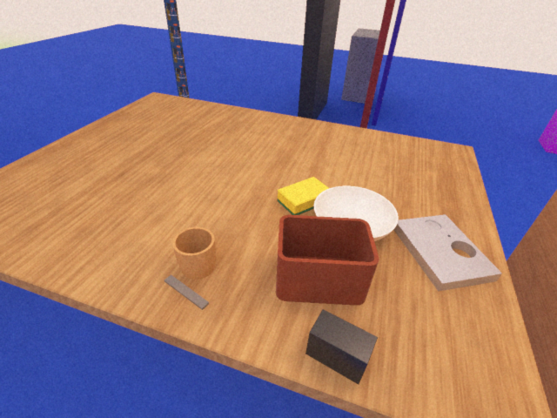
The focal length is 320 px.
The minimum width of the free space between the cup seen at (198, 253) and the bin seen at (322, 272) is 4 in.
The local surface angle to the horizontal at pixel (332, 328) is 0 deg.
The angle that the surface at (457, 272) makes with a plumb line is 90 deg.
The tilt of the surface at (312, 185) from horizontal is 0 deg.
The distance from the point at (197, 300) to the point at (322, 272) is 7 in.
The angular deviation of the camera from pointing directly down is 52 deg.
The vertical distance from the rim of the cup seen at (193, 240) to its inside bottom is 2 in.
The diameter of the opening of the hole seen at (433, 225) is 1 in.
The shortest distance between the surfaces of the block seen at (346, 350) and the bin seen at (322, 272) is 2 in.
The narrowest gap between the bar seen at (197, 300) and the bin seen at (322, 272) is 4 in.
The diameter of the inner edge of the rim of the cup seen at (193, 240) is 2 in.
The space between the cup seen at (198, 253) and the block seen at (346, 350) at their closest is 7 in.
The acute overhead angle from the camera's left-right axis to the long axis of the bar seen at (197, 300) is 36 deg.
